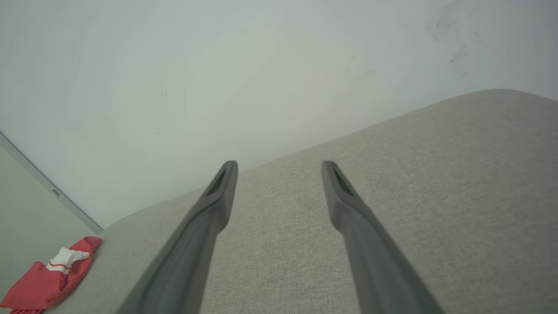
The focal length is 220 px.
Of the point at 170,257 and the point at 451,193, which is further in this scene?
the point at 451,193

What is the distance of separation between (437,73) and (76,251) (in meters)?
0.951

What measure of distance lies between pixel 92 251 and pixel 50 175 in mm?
620

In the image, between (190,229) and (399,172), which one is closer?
(190,229)

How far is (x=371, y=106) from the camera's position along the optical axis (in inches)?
22.83

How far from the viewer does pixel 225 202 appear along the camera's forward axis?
8.7 centimetres

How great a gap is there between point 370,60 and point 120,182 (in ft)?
3.117

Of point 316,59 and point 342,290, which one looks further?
point 316,59

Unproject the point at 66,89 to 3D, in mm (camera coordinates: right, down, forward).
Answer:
(-667, -206, 636)

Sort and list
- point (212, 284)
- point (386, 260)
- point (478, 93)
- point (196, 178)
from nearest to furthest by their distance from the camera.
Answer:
1. point (386, 260)
2. point (212, 284)
3. point (478, 93)
4. point (196, 178)

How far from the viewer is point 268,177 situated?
1.430ft

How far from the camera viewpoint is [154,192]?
811 millimetres

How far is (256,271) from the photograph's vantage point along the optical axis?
254 millimetres

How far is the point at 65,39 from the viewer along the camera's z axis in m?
0.567

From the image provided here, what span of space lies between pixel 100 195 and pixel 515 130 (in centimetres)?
121.6

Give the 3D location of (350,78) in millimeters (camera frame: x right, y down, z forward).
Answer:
(185, -199, 552)

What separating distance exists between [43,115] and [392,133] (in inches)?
41.85

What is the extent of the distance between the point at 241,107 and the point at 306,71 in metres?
0.208

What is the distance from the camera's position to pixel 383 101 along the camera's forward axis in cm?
57.1

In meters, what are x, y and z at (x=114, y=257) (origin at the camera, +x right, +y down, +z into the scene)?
(-0.346, 0.216, 0.432)

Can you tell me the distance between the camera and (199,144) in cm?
68.7

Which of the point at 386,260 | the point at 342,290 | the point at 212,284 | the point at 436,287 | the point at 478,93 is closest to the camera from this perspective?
the point at 386,260

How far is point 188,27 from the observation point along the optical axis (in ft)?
1.737
